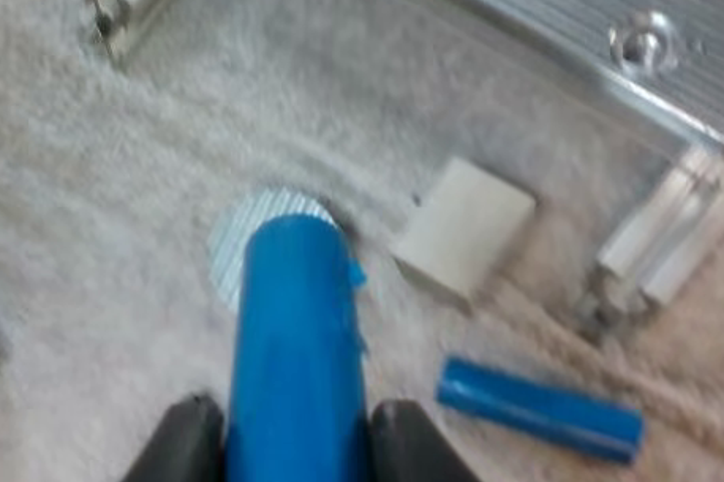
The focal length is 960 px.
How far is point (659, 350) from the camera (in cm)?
32.1
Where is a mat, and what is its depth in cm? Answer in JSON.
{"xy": [41, 150], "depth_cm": 40.8}
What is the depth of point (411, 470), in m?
0.091
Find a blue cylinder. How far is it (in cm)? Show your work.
Pixel: (291, 387)
Endpoints: (233, 384), (363, 388)
Size in the image = √((363 - 233)² + (388 - 384)²) = 130 px
Real size ≈ 1.5 cm
Distance = focal length × real size / size in the image = 960 × 1.5 / 130 = 11.1 cm
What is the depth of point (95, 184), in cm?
39.7
